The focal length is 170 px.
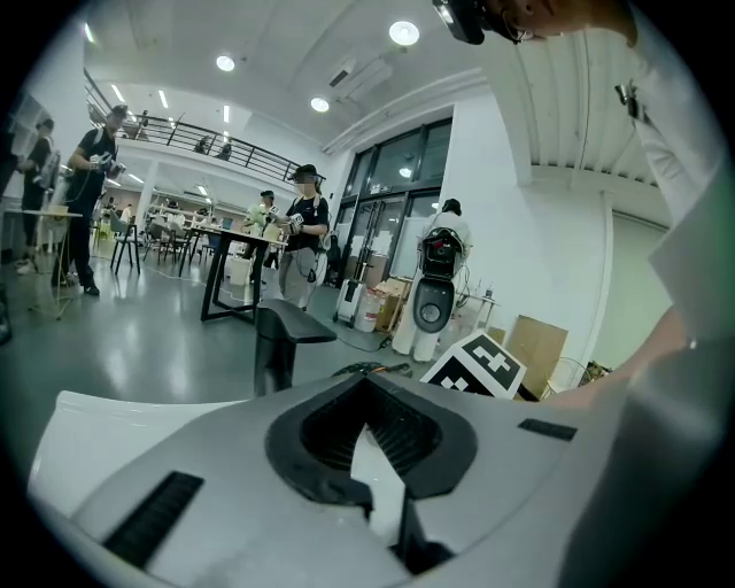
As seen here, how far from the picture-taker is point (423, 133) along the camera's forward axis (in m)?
3.11

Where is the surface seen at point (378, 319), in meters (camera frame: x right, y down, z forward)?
(0.184, 0.375, 2.128)

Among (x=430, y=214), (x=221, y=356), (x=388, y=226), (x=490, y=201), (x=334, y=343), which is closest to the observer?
(x=221, y=356)

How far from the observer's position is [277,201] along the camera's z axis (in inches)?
188.69

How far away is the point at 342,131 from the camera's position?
4474 mm

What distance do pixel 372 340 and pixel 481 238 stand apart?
75.61 inches

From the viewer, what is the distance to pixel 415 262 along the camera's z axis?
10.233ft

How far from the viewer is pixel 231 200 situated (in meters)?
4.15

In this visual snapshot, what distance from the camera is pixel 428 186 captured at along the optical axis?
9.548 ft

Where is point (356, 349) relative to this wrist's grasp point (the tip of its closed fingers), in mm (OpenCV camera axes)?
(-73, 499, 1433)

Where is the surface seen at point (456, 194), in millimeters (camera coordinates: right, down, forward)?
(1408, -1445, 2253)

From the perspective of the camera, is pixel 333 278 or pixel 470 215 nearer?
pixel 470 215

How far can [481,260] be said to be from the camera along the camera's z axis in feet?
6.47

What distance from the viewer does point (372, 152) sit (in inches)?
169.51

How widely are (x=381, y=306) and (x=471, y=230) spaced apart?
5.298ft

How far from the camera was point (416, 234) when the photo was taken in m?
3.16

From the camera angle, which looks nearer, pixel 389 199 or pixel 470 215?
pixel 470 215

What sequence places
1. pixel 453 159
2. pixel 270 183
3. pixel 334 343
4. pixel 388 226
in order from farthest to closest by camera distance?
pixel 270 183 > pixel 388 226 > pixel 453 159 > pixel 334 343

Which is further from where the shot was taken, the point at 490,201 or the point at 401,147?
the point at 401,147

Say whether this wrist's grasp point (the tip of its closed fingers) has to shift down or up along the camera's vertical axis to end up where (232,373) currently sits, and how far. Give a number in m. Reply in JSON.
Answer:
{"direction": "down", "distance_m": 0.403}

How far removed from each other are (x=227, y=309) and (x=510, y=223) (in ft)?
10.90

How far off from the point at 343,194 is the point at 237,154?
11.899 ft

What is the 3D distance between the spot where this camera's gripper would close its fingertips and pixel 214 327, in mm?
1537

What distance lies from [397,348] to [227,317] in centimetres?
160.9

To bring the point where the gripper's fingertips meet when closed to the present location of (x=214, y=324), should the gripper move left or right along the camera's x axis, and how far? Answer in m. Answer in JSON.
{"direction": "left", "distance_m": 1.206}

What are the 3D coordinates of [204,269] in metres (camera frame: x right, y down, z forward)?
(-3.058, -0.395, 2.647)

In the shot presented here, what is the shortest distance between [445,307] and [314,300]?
2.16 m
